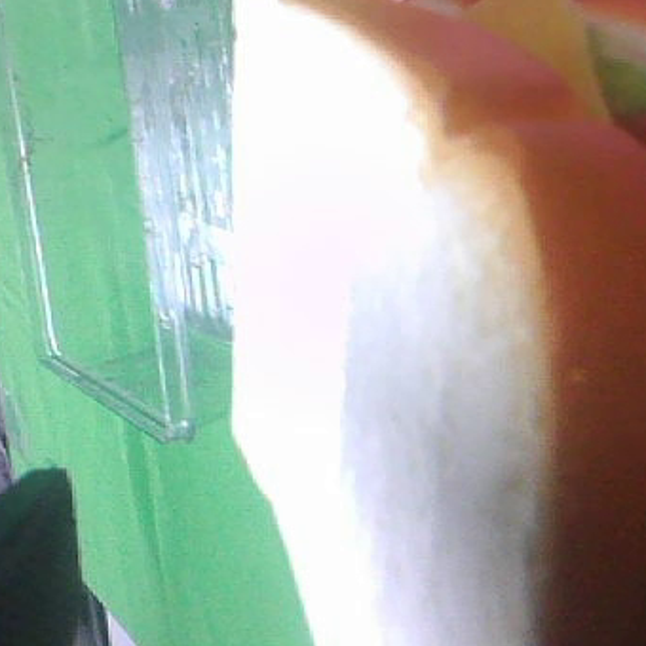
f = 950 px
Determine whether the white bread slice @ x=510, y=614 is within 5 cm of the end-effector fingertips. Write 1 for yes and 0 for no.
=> 1
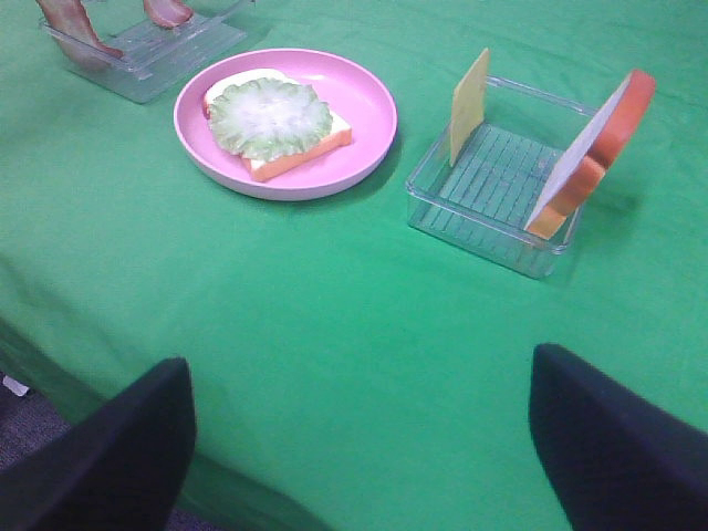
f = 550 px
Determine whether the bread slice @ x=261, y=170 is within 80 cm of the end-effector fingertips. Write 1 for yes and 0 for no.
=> 1
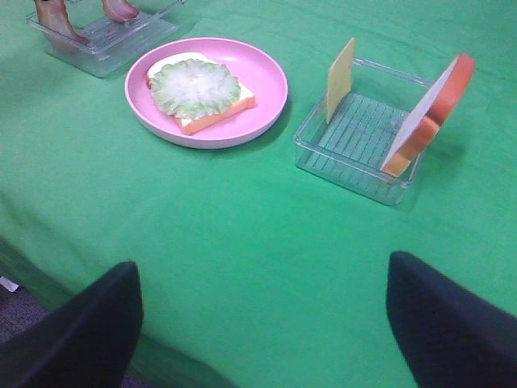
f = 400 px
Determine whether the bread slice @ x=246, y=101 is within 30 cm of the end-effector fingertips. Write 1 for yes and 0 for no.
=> 0
